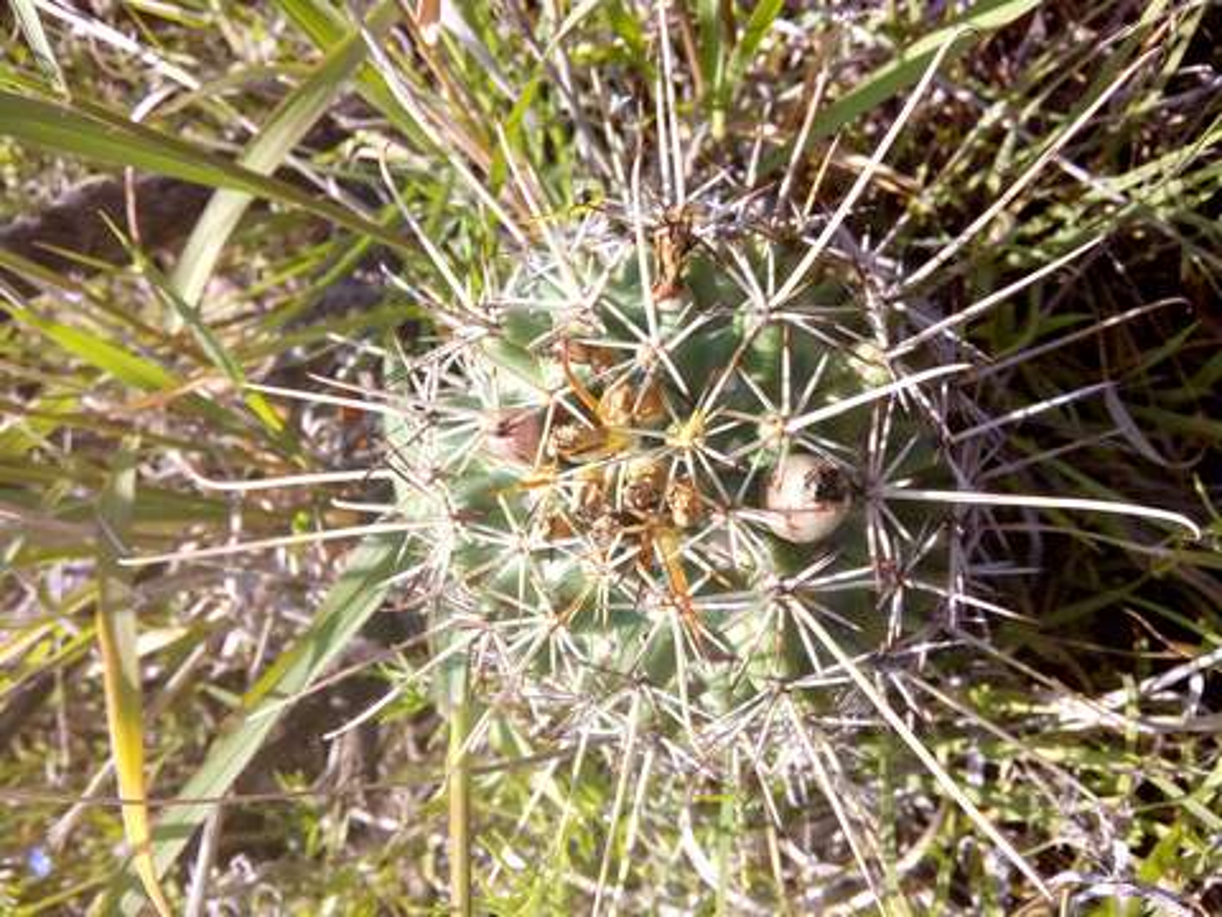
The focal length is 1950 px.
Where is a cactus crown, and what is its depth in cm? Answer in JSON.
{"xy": [665, 457], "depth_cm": 29.9}
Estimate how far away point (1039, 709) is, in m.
0.394
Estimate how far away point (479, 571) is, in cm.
31.7
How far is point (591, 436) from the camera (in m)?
0.301
